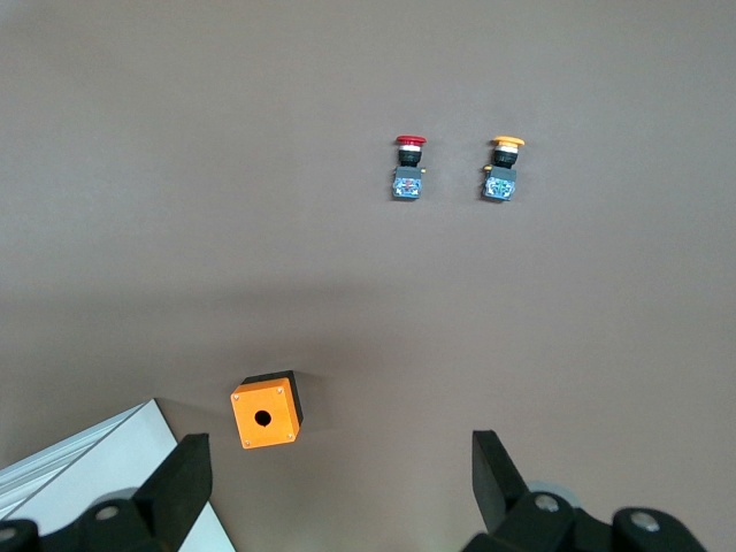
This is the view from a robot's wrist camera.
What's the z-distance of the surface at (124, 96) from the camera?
Roughly 59 cm
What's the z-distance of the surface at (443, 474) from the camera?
Roughly 65 cm
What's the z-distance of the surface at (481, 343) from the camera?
Roughly 62 cm
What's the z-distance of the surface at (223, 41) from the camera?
Roughly 57 cm
